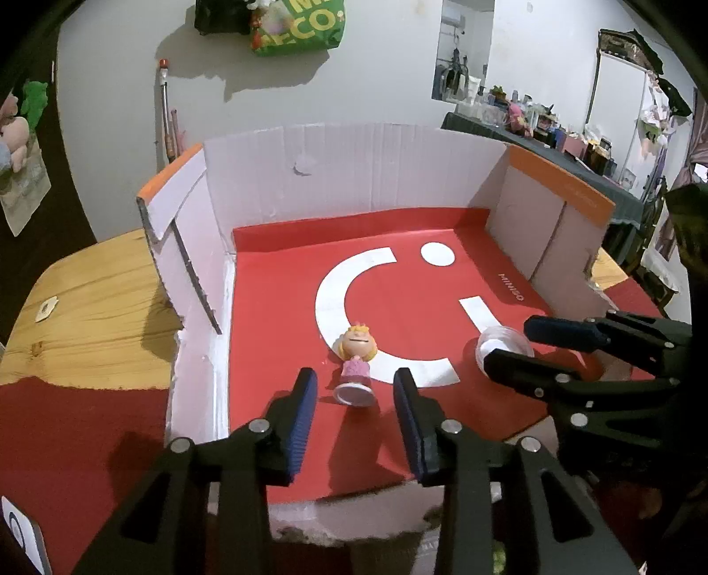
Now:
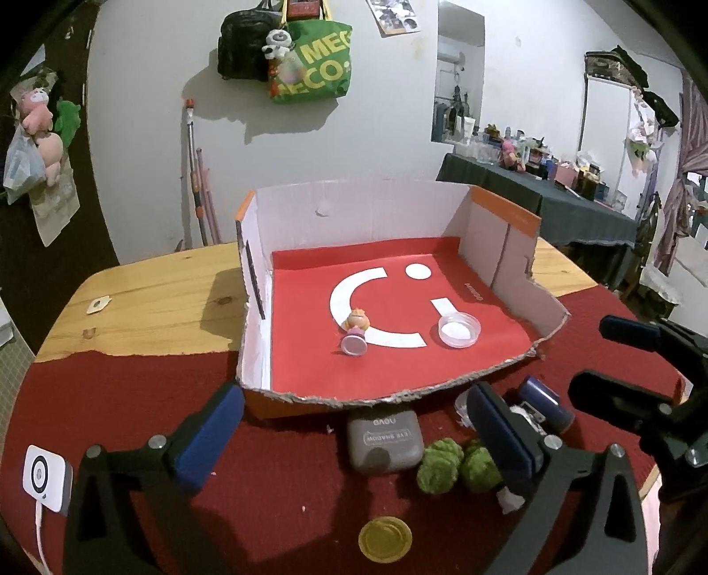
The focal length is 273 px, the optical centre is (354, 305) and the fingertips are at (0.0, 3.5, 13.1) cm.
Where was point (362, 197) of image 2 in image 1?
[361, 147]
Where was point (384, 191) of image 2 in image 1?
[390, 142]
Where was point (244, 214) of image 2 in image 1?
[160, 186]
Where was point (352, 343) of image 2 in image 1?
[351, 393]
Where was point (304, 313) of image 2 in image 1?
[278, 321]
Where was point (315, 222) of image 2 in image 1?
[292, 184]
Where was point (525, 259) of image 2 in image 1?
[586, 253]
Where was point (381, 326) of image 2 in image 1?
[393, 348]
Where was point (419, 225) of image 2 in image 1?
[437, 190]
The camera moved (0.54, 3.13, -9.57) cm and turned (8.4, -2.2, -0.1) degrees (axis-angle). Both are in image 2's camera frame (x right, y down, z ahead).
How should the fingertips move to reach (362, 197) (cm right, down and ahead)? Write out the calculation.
In image 1: (361, 147)
Lens distortion: too large to triangulate
Depth by eye ~ 30.4 cm
Right of the camera ~ 0.9 cm
Down from the camera ~ -12.9 cm
From the fingertips = (right, down, depth) - fingertips = (0.9, -12.9, 30.4) - (0.0, 3.5, 13.1) = (0.9, -16.4, 17.3) cm
Between the fingers? no
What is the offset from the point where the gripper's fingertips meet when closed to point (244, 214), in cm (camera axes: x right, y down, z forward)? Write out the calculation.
In image 1: (160, 186)
Lens distortion: too large to triangulate
Depth by eye ~ 19.6 cm
Right of the camera ~ -8.8 cm
Down from the camera ~ -7.3 cm
From the fingertips = (right, down, depth) - fingertips = (-8.8, -7.3, 19.6) - (0.0, 3.5, 13.1) = (-8.8, -10.8, 6.5) cm
Between the fingers? no
